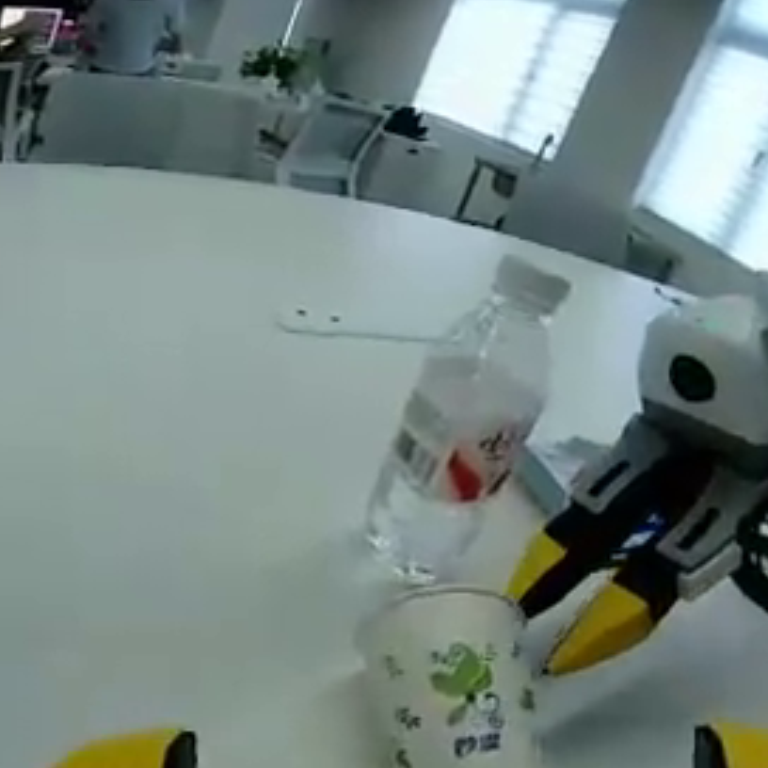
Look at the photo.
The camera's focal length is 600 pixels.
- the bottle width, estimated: 5 cm
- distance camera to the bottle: 26 cm
